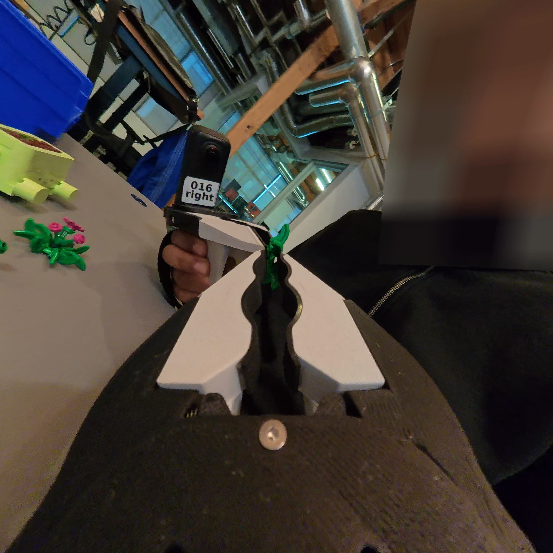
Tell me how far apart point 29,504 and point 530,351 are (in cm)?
32.1

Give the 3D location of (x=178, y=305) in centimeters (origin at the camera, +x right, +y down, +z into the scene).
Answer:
(-11.4, 3.3, 26.8)

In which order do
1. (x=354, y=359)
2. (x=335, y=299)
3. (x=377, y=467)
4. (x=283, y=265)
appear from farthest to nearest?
(x=283, y=265) > (x=335, y=299) > (x=354, y=359) > (x=377, y=467)

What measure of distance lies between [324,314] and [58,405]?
0.424 feet

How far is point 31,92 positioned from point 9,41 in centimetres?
4.1

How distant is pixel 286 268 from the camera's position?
0.119 m

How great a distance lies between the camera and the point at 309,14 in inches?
88.05

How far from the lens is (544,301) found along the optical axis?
214 mm

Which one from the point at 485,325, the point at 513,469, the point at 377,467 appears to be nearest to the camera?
the point at 377,467

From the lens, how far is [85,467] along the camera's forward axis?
0.048 m

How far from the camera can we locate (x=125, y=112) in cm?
200.7

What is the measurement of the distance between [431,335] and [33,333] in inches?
12.02

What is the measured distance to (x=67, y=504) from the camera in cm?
4.4

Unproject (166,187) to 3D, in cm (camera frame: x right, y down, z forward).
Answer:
(-85.9, -70.1, 181.9)

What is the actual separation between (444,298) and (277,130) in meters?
5.653

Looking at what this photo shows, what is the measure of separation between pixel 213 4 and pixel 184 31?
1.416 m

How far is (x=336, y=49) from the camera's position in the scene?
8.923 ft

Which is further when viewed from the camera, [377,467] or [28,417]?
[28,417]

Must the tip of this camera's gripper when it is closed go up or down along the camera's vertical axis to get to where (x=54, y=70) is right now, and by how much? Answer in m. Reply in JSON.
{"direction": "up", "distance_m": 0.214}

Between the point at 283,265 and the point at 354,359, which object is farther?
the point at 283,265

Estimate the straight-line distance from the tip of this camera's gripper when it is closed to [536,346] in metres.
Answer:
0.236

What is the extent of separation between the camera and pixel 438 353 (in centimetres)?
22.0

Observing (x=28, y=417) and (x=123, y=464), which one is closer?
(x=123, y=464)

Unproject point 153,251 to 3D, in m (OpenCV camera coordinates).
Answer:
(-0.177, -0.037, 0.334)

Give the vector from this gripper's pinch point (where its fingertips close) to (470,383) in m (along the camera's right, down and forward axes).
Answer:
(0.166, 0.106, 0.046)

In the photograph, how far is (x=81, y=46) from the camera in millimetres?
4510

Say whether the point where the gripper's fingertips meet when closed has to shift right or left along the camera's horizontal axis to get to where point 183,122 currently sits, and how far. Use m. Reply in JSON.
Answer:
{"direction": "left", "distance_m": 0.757}
